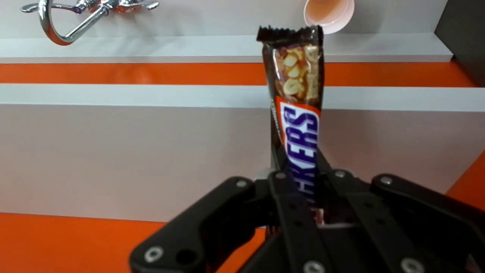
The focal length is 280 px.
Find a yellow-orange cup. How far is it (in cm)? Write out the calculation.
Location: (344, 17)
Edge pixels: (304, 17), (351, 17)
Size in the image = 351 - 304 = 47 px
Actual size ≈ 9.1 cm
Depth = focal length * actual size / size in the image = 280 * 9.1 / 47 = 54.2 cm
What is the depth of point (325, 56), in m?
0.616
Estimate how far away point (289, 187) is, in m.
0.117
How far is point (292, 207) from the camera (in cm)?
9.7
